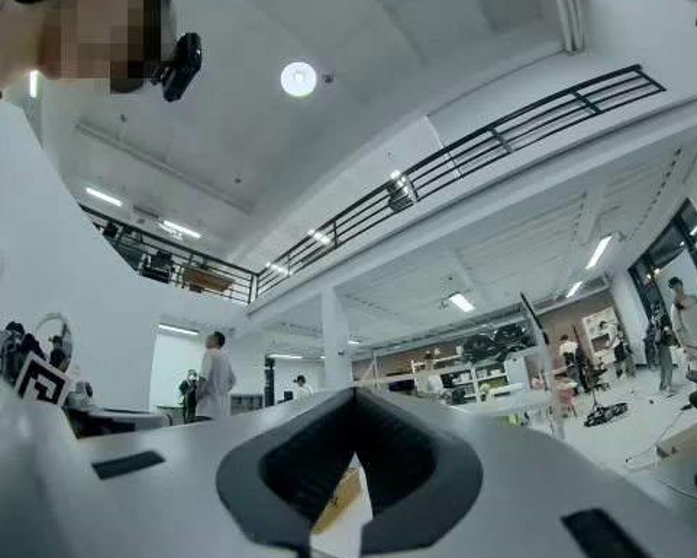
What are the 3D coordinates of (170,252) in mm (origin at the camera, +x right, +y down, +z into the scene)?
(-3755, -558, 3904)

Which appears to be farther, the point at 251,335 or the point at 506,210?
the point at 251,335

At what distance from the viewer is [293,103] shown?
326.4cm

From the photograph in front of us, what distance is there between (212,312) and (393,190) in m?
4.005

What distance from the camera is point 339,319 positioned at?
2.720 m

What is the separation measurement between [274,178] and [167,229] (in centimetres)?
403.2

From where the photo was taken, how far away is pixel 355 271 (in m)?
2.664

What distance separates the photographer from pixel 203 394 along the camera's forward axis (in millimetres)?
1998

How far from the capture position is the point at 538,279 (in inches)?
143.11

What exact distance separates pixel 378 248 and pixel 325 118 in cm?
293.6

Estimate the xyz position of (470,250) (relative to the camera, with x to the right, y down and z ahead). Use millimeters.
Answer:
(1654, -402, 2716)

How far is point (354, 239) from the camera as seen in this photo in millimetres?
2696

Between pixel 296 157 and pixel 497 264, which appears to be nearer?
pixel 497 264

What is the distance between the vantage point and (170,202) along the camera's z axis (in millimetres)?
4936

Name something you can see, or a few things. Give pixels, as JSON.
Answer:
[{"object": "wicker box", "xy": [339, 497]}]

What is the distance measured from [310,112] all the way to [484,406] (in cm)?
501.8

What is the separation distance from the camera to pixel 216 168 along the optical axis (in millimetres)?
4319

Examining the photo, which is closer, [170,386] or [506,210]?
[506,210]
